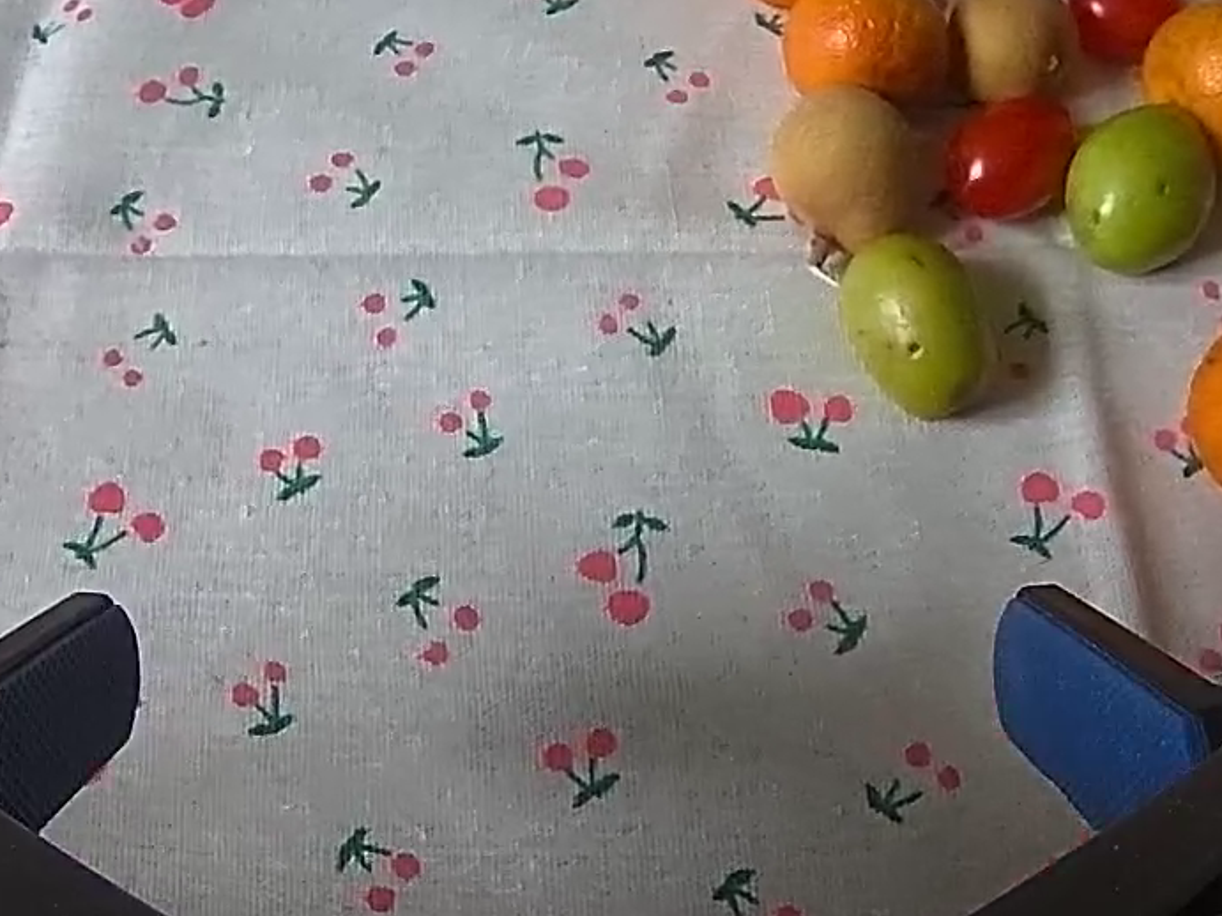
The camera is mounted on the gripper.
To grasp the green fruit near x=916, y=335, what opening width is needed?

2.1 centimeters

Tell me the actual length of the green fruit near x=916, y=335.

3.0 centimeters

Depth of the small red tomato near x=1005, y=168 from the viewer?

22.5 centimeters

